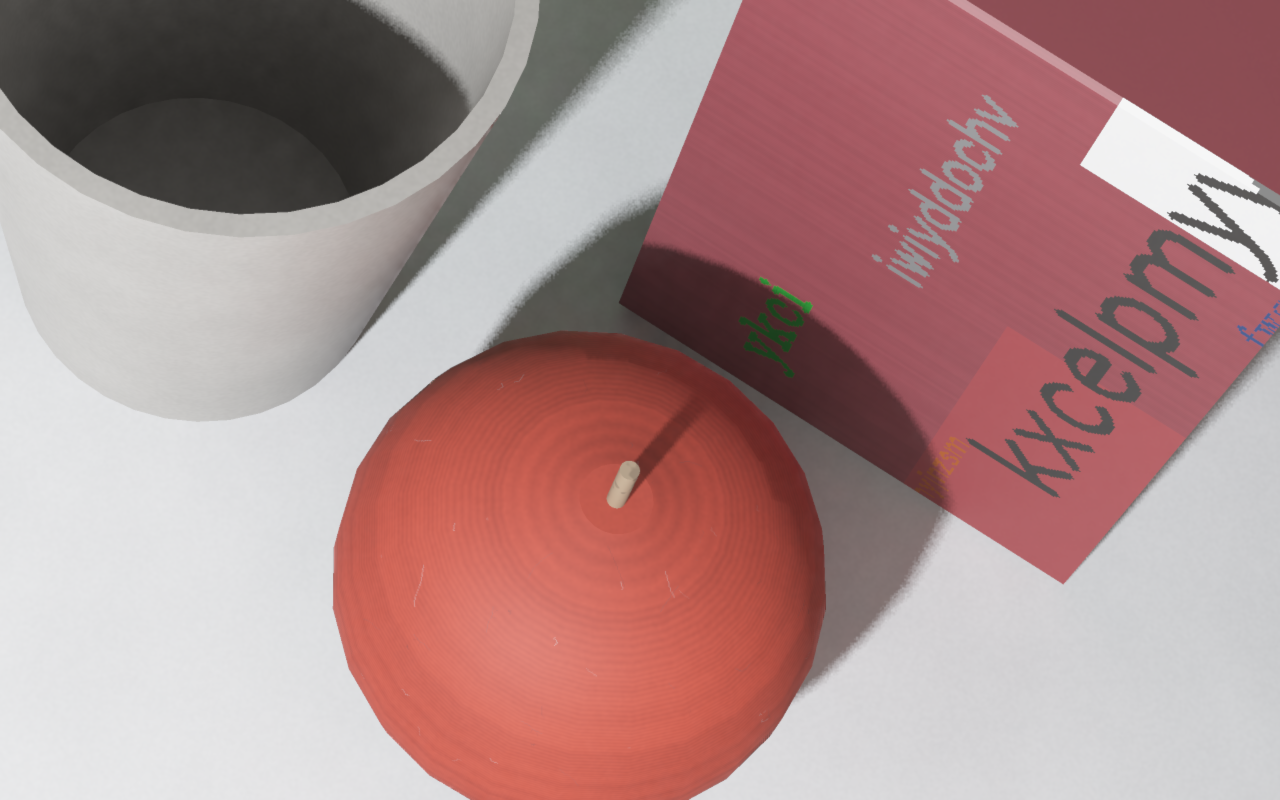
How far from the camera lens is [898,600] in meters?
0.529

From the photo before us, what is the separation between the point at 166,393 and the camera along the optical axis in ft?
1.664

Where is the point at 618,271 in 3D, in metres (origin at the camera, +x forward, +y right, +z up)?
(0.541, -0.003, 0.019)

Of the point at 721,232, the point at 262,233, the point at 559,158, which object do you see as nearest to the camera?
the point at 262,233

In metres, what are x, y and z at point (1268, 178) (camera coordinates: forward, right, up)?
(0.425, 0.072, 0.026)

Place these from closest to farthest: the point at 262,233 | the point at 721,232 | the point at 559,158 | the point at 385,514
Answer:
the point at 262,233 → the point at 385,514 → the point at 721,232 → the point at 559,158

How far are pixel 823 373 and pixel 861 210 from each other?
0.157 ft

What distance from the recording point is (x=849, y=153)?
1.534 feet

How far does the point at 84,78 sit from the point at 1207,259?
16.7cm

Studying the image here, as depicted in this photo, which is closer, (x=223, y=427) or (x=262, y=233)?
(x=262, y=233)

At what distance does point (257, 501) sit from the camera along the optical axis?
0.518m

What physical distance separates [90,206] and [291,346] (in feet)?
0.189

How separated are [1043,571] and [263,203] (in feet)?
0.409

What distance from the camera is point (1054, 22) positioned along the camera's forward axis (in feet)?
1.403

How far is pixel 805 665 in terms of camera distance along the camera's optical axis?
0.482 meters

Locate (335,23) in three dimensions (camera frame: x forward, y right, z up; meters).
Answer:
(0.511, -0.042, 0.052)

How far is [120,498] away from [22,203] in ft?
0.223

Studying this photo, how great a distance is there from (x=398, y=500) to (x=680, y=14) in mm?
120

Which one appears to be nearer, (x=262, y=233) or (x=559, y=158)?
(x=262, y=233)

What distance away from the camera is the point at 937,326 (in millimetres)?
491

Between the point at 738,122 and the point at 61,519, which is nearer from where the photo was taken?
the point at 738,122

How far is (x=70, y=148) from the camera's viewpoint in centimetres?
52.8

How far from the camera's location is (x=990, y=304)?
47.9 centimetres
